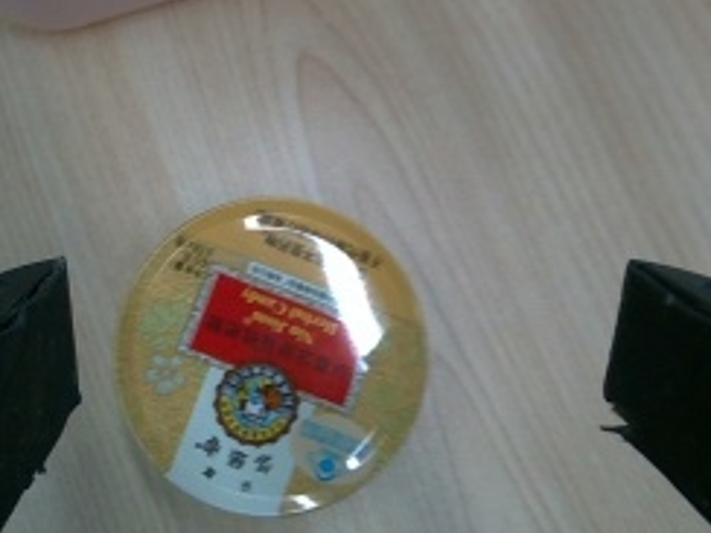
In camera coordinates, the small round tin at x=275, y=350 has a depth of 140 millimetres.
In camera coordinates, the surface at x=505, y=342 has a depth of 177 millimetres.
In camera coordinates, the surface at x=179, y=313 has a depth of 137 millimetres.
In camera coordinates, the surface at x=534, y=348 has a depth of 179 millimetres.
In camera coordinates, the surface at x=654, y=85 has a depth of 196 millimetres.
